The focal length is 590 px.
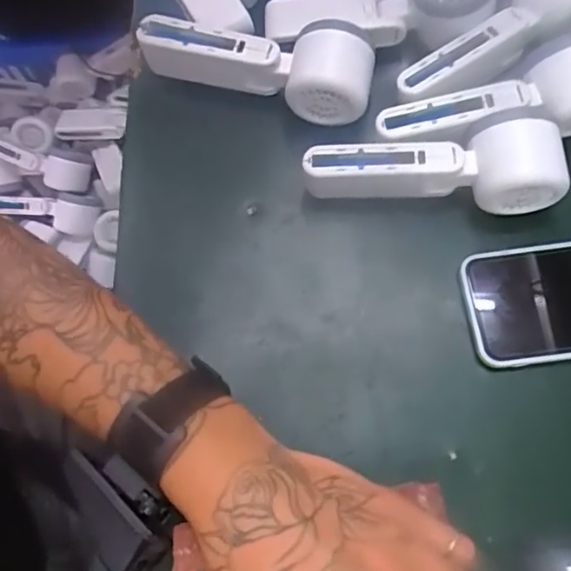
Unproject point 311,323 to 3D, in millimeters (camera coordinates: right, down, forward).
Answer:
(17, 24, 390)

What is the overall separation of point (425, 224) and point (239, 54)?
168 millimetres

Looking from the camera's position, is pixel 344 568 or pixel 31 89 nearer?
pixel 344 568

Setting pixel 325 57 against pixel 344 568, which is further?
pixel 325 57

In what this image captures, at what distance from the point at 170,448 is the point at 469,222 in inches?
9.24

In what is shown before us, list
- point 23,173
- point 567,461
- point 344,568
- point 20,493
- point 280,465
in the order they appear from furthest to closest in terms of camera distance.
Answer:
point 23,173, point 20,493, point 567,461, point 280,465, point 344,568

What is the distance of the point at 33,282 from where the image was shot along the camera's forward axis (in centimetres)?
32.6

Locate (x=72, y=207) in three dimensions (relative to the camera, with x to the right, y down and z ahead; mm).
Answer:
(-272, -100, 752)

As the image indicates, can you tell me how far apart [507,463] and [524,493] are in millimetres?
18

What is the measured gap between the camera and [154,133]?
41.9cm

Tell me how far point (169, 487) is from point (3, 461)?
0.266 meters

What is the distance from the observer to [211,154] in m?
0.416

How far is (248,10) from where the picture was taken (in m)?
0.439

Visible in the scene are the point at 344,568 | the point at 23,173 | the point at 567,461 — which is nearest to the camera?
the point at 344,568

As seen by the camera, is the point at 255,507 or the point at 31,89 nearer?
the point at 255,507

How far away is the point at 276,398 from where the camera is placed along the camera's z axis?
375 millimetres

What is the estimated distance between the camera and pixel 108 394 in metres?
0.305

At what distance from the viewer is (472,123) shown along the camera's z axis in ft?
1.241

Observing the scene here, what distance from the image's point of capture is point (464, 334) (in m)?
0.379

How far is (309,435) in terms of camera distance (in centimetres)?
37.2

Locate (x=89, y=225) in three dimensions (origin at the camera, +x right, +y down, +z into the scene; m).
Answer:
(-0.252, -0.078, 0.761)

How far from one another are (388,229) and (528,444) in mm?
158

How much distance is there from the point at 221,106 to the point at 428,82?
148mm
